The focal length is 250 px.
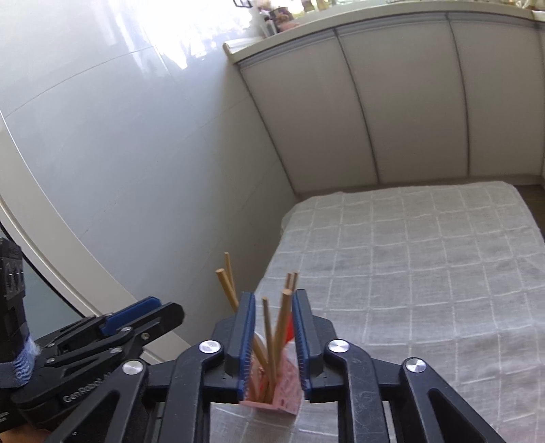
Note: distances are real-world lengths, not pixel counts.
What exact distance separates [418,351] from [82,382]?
0.363 metres

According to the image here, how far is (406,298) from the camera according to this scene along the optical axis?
1.145ft

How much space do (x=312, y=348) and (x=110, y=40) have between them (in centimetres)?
68.1

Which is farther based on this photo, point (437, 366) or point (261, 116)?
point (261, 116)

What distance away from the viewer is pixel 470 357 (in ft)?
0.750

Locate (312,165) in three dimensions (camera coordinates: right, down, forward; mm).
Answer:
(155, -254, 979)

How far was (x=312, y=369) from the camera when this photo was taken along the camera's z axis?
6.1 cm

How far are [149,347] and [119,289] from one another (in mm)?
110

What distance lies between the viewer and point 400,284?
14.66 inches

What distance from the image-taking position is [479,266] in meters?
0.316

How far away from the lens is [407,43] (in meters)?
0.538

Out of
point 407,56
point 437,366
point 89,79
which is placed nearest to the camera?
point 437,366

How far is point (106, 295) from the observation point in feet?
1.014

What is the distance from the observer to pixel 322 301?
1.347ft

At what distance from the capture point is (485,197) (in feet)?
1.287

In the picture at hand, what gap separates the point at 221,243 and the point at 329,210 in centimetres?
31.3

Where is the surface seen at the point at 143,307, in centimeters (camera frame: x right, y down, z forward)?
(-10.1, 6.0, 17.2)

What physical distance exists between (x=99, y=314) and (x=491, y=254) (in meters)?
0.634

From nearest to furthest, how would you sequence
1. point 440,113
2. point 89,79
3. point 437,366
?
point 437,366, point 89,79, point 440,113

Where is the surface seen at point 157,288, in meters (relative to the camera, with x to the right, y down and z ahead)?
(-0.257, 0.129, 0.511)

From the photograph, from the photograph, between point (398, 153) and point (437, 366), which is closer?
point (437, 366)

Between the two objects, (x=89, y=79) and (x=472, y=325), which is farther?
(x=89, y=79)

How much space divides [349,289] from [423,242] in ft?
0.540
